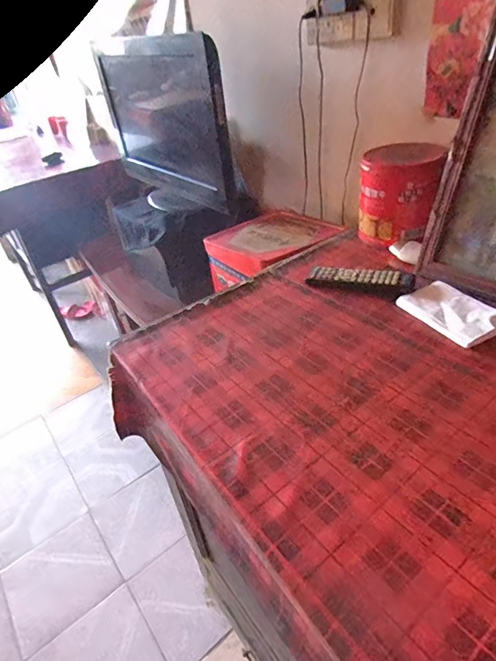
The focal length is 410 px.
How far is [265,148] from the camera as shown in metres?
1.245

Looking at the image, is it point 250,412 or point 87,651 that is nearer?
point 250,412

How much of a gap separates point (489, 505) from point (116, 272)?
1.392 meters

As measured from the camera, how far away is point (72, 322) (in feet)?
8.015

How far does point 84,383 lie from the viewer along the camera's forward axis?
199.6 cm

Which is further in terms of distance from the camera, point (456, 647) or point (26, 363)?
point (26, 363)

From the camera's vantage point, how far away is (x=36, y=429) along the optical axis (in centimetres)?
185.2

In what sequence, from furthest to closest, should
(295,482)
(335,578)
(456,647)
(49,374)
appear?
(49,374) → (295,482) → (335,578) → (456,647)

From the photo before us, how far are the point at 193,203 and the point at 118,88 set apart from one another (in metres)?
0.472

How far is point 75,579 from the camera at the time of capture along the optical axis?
4.117 feet

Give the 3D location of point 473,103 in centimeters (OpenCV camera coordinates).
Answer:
(34.1, -34.3, 62.0)

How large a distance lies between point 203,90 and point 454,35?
0.530m

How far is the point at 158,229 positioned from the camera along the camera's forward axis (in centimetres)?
122.5

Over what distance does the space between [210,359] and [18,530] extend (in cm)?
128.6

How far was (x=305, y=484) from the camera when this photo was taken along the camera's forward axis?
1.400ft

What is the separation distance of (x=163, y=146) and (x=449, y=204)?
89.4 centimetres

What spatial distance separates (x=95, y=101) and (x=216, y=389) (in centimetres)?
217.9

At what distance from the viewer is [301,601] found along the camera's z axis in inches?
13.68

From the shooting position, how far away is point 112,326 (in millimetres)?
2246

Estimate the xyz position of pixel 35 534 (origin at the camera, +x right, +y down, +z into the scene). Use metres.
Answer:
(-0.728, 0.698, 1.405)

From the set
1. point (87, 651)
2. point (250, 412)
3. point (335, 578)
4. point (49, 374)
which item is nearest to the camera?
point (335, 578)

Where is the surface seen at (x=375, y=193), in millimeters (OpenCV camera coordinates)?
(244, -260, 781)

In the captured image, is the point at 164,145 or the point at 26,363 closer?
the point at 164,145
